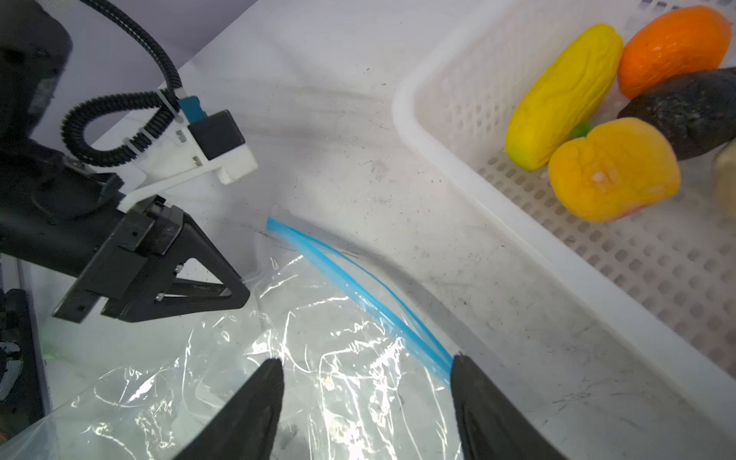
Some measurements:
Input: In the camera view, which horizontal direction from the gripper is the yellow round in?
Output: Right
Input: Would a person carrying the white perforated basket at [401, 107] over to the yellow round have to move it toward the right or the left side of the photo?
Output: Right
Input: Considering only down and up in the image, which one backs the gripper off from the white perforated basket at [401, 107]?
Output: Down
